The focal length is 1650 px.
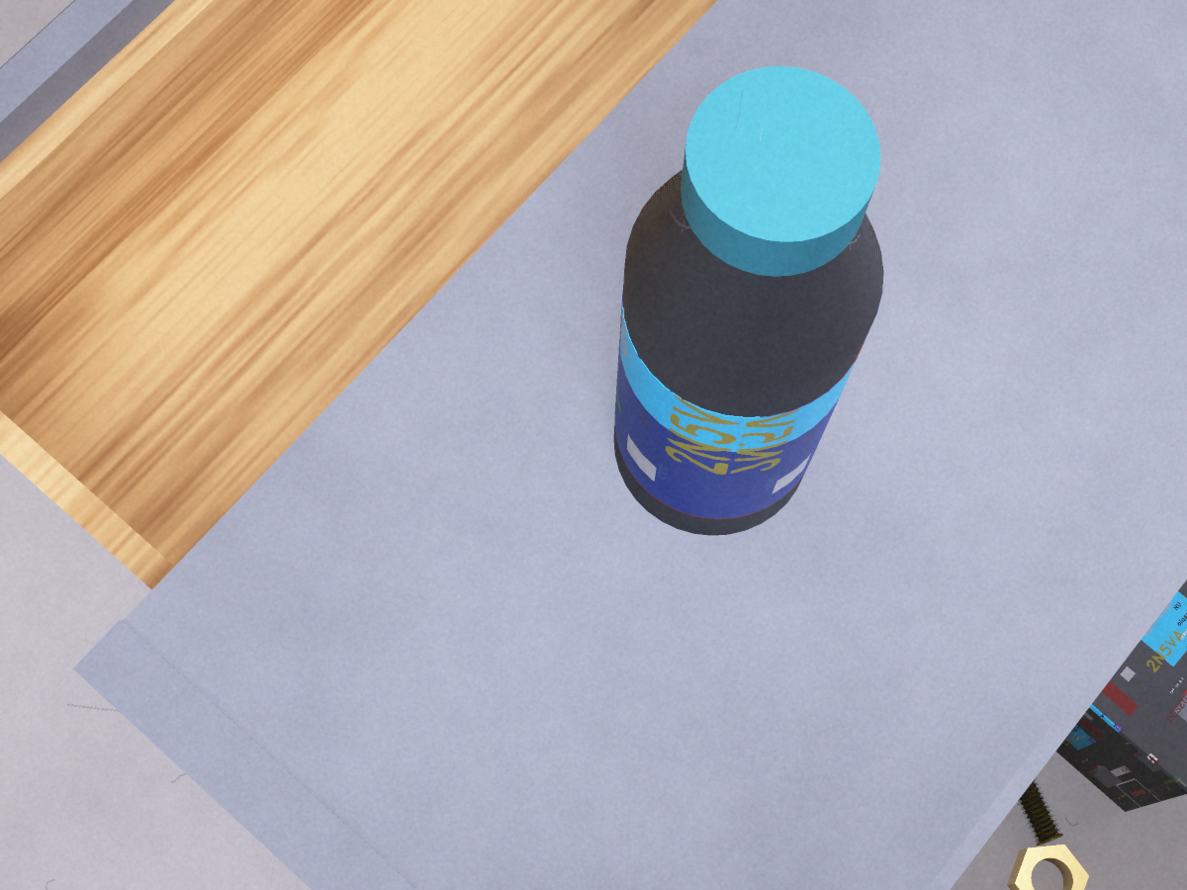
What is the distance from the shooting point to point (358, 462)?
39.0 centimetres

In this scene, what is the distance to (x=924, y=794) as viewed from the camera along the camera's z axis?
14.47 inches

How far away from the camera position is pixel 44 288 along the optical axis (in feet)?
1.613

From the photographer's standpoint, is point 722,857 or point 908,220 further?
point 908,220

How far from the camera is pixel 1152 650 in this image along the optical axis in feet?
2.021

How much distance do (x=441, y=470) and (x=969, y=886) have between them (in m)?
0.373

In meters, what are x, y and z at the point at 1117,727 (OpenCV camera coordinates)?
(0.192, 0.104, 0.607)

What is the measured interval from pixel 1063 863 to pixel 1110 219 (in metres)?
0.334

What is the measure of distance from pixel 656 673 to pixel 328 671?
74 millimetres

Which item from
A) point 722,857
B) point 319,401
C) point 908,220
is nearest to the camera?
point 722,857

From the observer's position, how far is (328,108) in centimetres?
52.5

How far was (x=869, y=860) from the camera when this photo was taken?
0.363 meters

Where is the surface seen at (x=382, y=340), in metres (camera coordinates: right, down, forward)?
(-0.064, -0.032, 0.501)

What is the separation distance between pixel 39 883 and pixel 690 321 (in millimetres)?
489

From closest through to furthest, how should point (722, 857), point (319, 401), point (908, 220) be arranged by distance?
point (722, 857), point (908, 220), point (319, 401)

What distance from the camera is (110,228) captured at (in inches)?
19.68

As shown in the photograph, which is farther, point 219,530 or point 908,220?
point 908,220

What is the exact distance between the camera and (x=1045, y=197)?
16.22 inches

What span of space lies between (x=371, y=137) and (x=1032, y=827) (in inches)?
14.69

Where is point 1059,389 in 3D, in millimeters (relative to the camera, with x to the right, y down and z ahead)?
(112, -13, 397)

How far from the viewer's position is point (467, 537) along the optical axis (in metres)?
0.384

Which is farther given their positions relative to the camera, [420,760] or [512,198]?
[512,198]

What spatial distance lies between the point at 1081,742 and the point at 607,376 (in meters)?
0.339
